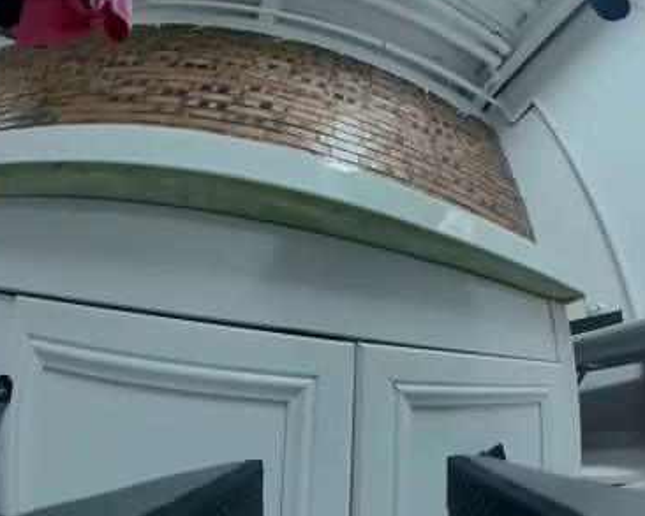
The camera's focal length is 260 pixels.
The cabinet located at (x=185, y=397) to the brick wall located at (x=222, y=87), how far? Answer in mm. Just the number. 1310
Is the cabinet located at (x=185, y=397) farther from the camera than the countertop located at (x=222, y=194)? no
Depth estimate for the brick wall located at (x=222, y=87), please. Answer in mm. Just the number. 1095
